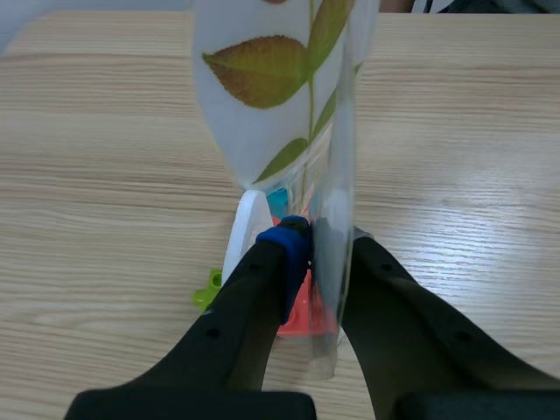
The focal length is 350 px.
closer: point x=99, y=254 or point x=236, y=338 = point x=236, y=338
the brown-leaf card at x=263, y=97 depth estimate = 11.8 cm
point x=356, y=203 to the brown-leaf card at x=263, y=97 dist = 13.8 cm
